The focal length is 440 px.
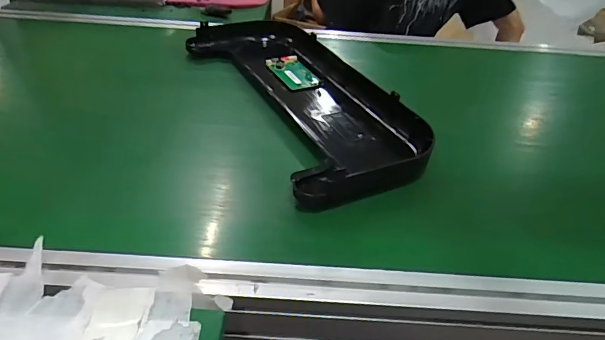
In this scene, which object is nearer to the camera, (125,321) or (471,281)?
(125,321)

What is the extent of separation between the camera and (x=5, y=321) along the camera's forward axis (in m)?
0.345

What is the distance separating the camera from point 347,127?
0.646 meters

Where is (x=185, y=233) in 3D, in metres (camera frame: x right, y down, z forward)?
(-0.325, 0.177, 1.213)

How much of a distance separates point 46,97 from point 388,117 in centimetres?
82.8

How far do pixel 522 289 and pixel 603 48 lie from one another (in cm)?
135.9

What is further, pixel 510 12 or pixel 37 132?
pixel 510 12

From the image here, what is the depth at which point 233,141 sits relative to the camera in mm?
1253

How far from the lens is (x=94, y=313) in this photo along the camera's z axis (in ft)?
1.170

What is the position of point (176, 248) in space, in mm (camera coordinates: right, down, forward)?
(-350, 217, 1210)

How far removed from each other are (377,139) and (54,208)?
2.851 feet

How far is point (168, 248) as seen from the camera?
1199 millimetres

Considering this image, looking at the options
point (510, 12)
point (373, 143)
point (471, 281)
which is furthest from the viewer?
point (510, 12)

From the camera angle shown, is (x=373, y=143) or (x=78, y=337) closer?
(x=78, y=337)

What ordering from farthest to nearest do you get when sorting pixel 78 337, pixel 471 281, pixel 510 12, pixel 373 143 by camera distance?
pixel 510 12 > pixel 373 143 > pixel 471 281 > pixel 78 337

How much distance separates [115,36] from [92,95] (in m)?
0.153

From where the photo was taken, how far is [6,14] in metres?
0.934

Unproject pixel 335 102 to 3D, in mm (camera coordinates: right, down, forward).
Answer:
(54, -110, 710)

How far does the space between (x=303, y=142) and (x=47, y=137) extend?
2.563 ft

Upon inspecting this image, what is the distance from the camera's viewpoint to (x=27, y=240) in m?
1.060

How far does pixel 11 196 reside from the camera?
41.92 inches

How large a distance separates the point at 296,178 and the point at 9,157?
911 millimetres

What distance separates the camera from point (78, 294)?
366mm
